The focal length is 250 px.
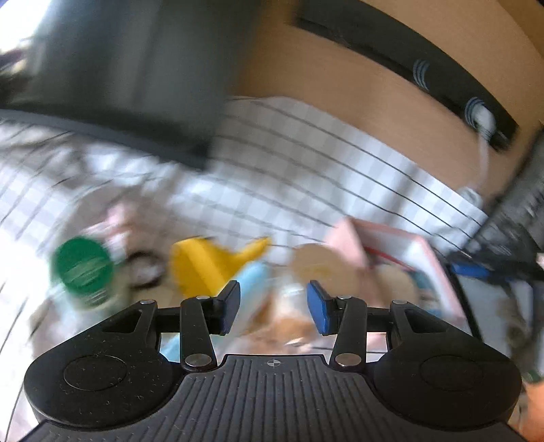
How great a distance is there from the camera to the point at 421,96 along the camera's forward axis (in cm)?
34.1

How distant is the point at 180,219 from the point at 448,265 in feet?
1.836

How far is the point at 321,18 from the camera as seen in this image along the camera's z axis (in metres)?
0.275

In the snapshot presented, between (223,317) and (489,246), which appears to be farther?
(489,246)

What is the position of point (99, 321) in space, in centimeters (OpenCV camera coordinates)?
(-14.7, 8.2, 16.8)

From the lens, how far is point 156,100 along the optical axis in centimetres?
25.6

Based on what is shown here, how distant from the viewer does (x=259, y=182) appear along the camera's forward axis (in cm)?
38.8

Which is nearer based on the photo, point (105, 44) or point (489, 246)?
point (105, 44)

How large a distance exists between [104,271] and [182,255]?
0.089m

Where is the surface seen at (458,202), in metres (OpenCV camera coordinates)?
(0.378, -0.046, 0.417)

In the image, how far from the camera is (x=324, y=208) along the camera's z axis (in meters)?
0.425

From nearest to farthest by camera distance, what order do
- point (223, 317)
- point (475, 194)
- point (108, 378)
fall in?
point (108, 378), point (223, 317), point (475, 194)

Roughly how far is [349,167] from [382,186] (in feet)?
0.231

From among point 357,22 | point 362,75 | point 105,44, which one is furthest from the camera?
point 362,75

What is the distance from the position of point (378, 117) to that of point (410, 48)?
14.0cm

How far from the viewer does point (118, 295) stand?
193 mm

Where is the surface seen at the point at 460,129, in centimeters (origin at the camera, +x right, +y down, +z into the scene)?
(35.7, -18.1, 36.0)

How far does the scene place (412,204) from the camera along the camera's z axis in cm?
46.6

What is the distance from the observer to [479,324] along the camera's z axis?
0.336 meters

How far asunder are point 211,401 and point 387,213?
472 mm

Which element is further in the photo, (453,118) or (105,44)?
(453,118)

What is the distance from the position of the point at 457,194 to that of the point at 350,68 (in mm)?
323

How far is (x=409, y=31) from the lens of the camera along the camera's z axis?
263mm
